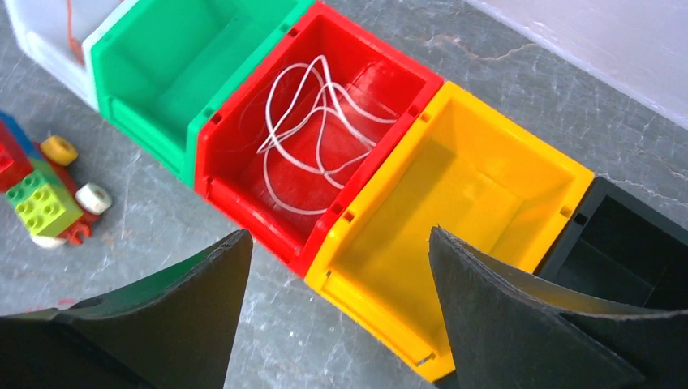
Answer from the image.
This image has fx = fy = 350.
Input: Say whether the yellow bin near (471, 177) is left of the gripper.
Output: no
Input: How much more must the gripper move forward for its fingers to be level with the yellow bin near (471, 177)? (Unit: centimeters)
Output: About 12.9 centimeters.
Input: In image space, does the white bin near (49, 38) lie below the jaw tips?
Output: No.
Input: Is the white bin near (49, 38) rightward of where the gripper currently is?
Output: no
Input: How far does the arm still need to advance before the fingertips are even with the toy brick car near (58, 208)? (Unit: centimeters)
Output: About 9.1 centimeters along the axis.
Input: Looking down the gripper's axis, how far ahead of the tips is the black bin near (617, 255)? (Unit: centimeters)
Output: About 5.9 centimeters.
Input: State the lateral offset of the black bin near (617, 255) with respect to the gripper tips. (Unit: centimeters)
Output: Around 22.5 centimeters to the right.
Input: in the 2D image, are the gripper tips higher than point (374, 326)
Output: Yes.
